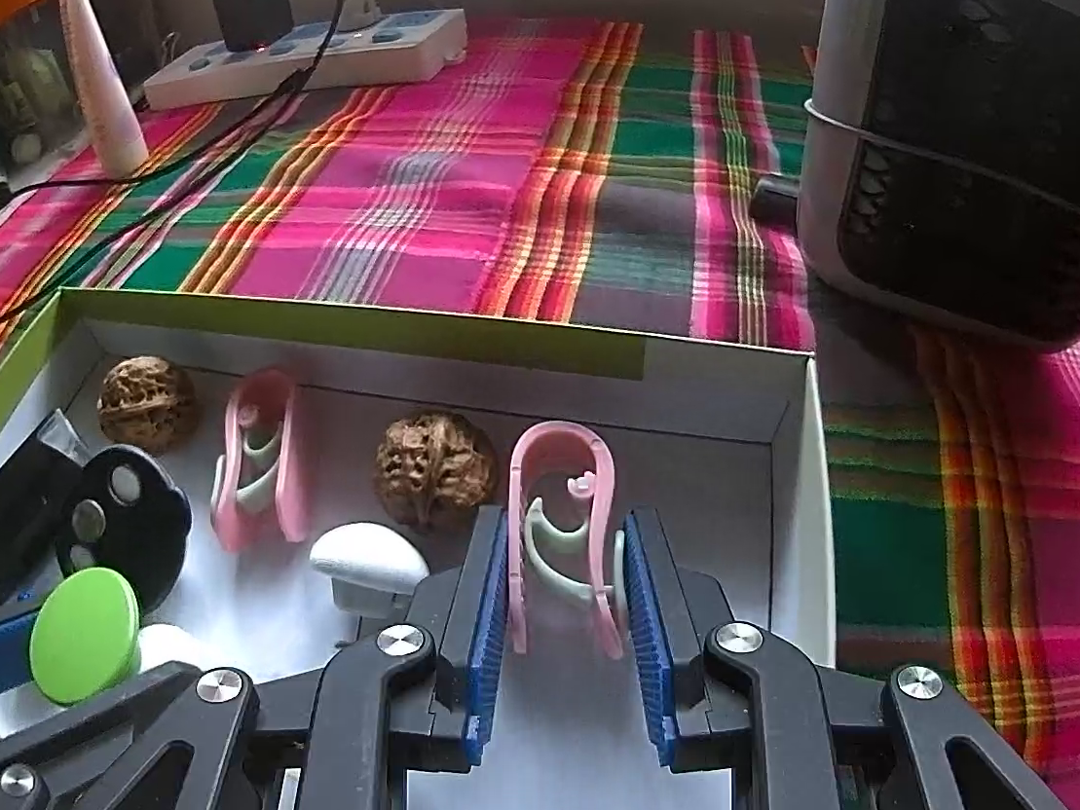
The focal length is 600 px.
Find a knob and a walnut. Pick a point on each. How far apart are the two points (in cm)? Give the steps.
Knob: at (84, 633), depth ≈ 8.2 cm
Walnut: at (436, 469), depth ≈ 12.2 cm
Gap in the image plane ≈ 7.5 cm
Depth gap = 12.2 − 8.2 = 4.0 cm
Distance = √(gap in the image plane² + depth gap²) = √(7.5² + 4.0²) = 8.5 cm
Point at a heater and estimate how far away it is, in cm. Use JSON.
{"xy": [994, 111], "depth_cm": 11.1}
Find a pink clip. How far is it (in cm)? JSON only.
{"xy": [566, 531], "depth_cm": 12.0}
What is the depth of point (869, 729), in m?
0.061
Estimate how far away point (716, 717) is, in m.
0.067
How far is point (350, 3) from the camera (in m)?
0.316
